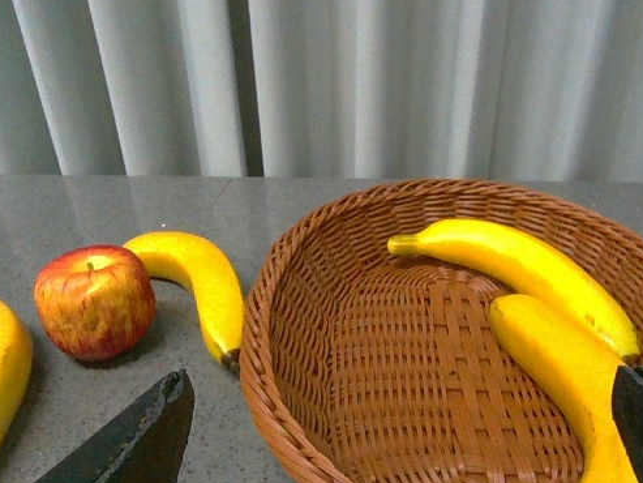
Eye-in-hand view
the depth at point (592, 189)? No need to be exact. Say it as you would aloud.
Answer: twenty-four inches
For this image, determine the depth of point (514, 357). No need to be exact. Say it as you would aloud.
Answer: twelve inches
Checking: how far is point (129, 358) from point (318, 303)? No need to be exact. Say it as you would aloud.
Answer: five inches
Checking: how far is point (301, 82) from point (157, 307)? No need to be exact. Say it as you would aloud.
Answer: fourteen inches
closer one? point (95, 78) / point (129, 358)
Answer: point (129, 358)
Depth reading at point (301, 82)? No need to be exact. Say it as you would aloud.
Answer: twenty-five inches
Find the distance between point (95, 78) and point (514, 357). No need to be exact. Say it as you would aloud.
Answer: twenty-three inches
